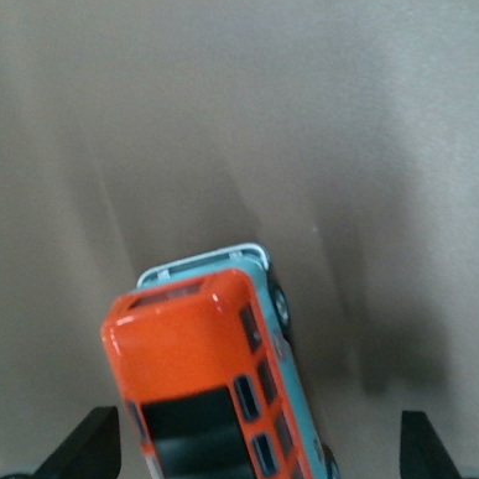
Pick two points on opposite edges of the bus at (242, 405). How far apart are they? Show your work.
True size ≈ 5.5 cm
Opposite edges: (138, 437), (301, 388)
Size in pixels = sqrt((301 - 138)^2 + (437 - 388)^2) = 170 px
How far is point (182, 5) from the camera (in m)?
0.17
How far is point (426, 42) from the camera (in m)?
0.16
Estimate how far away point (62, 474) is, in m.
0.11
